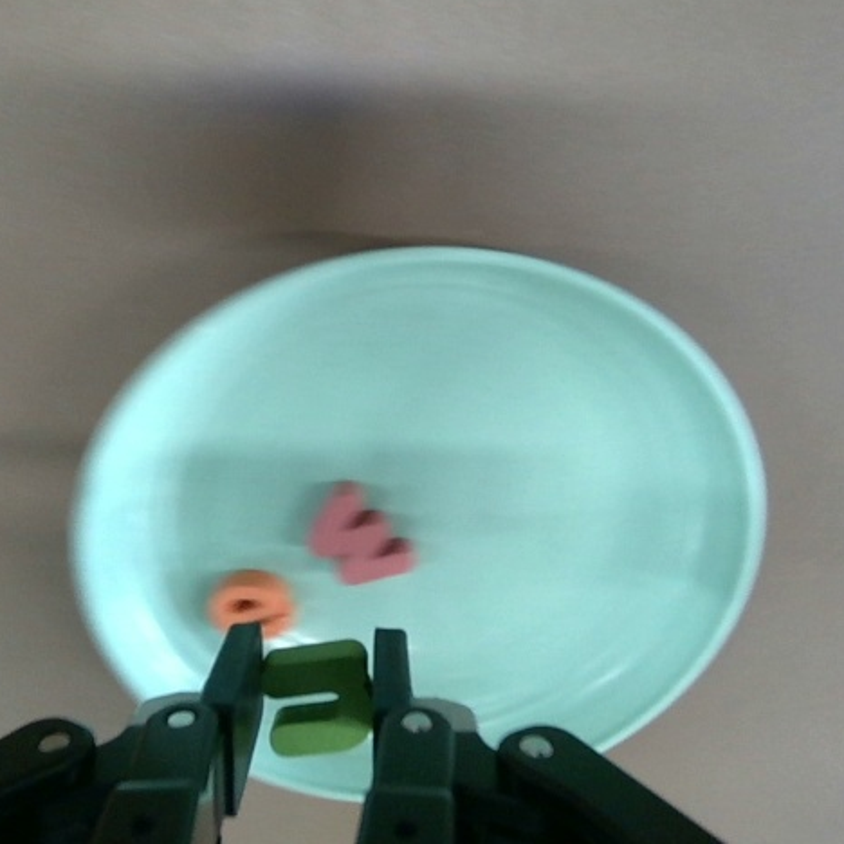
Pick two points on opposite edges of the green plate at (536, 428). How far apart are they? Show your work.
True size ≈ 18.7 cm
Edge pixels: (92, 444), (763, 533)
Apparent size = √((763 − 92)² + (533 − 444)²) = 677 px
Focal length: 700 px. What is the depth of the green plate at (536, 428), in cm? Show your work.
Depth = focal length × true size ÷ apparent size = 700 × 18.7 ÷ 677 = 19.3 cm
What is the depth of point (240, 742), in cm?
13.2
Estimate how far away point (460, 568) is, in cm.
22.9
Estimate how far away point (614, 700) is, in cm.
23.6
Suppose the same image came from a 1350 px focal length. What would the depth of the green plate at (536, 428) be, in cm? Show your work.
Depth = focal length × true size ÷ apparent size = 1350 × 18.7 ÷ 677 = 37.3 cm
